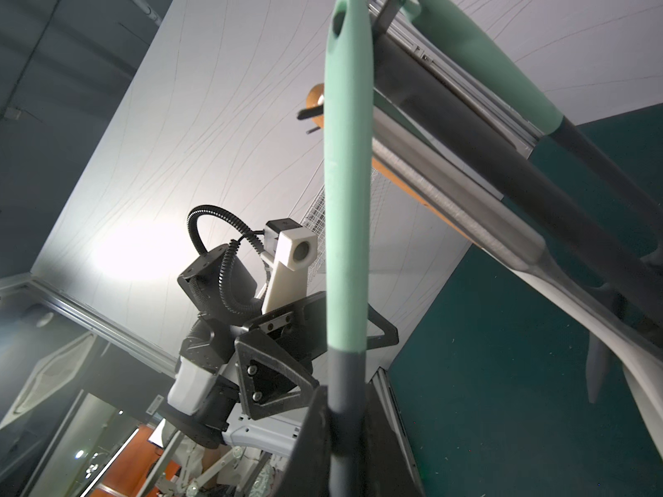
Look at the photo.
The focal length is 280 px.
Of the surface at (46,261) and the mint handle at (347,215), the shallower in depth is the mint handle at (347,215).
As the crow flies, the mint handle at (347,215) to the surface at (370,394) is 5cm.
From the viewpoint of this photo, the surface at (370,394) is 9cm away.
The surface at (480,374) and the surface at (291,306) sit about 38cm from each other.
